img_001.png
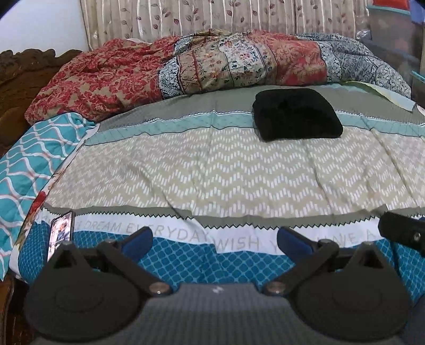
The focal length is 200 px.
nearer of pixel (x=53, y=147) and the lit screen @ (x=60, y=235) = the lit screen @ (x=60, y=235)
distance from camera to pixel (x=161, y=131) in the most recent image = 511 millimeters
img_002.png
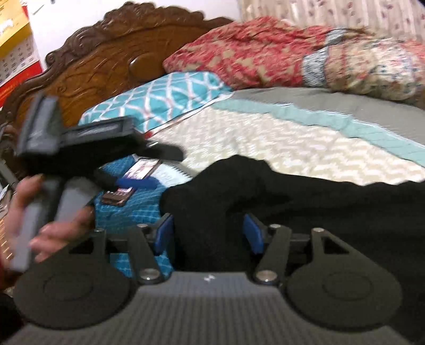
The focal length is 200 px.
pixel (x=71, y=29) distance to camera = 607 millimeters
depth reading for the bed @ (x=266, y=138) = 379 millimeters
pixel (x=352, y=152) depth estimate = 273 millimeters
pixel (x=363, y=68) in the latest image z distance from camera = 373 millimeters
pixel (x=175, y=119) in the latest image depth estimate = 645 millimeters
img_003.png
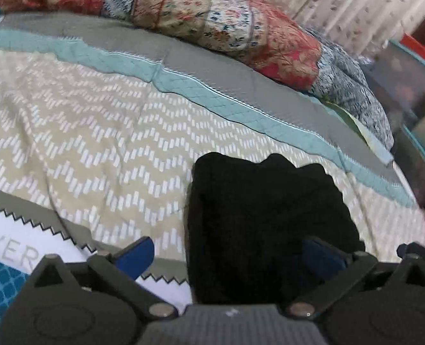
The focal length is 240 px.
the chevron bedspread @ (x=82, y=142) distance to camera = 213 millimeters
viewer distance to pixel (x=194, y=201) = 227 millimeters
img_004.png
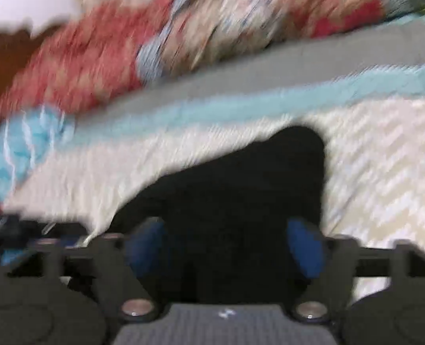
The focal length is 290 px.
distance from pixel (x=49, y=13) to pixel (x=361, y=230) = 1610 millimeters
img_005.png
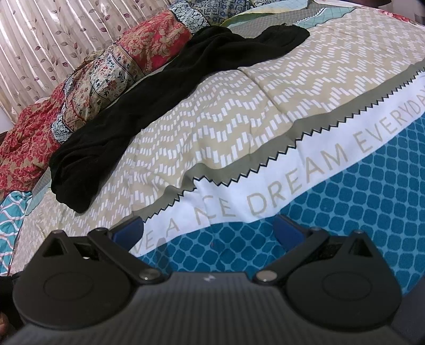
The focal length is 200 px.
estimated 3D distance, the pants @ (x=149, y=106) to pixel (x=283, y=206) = 304 millimeters
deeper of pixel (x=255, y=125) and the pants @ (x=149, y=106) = the pants @ (x=149, y=106)
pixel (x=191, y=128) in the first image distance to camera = 495 millimeters
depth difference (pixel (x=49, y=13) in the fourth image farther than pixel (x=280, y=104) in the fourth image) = 762 millimeters
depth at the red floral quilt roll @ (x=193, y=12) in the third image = 479 millimeters
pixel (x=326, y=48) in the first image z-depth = 576 millimeters
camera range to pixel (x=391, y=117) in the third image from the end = 905 millimeters
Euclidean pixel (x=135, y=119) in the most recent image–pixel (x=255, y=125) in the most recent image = 251 millimeters
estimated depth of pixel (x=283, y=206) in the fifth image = 133 millimeters
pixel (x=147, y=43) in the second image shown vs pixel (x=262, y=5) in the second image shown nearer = pixel (x=147, y=43) in the second image shown
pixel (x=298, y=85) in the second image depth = 557 millimeters
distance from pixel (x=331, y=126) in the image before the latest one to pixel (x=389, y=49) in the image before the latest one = 226 millimeters
